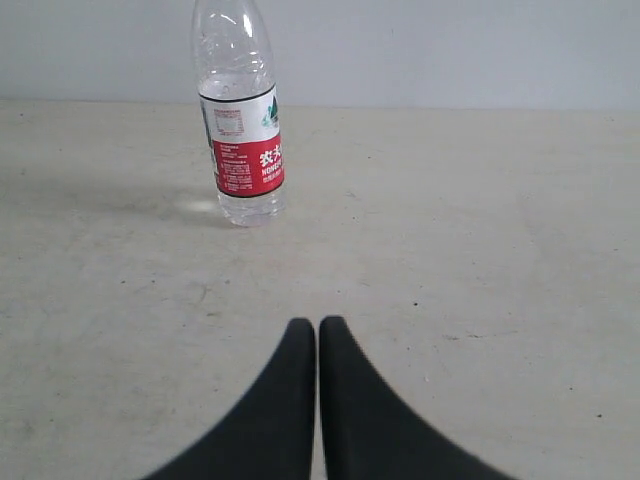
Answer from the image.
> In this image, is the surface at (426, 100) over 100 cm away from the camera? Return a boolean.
False
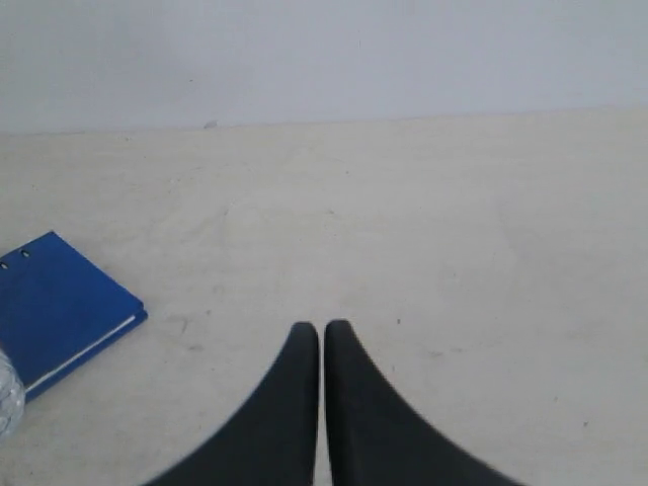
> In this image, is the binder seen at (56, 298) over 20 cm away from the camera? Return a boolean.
True
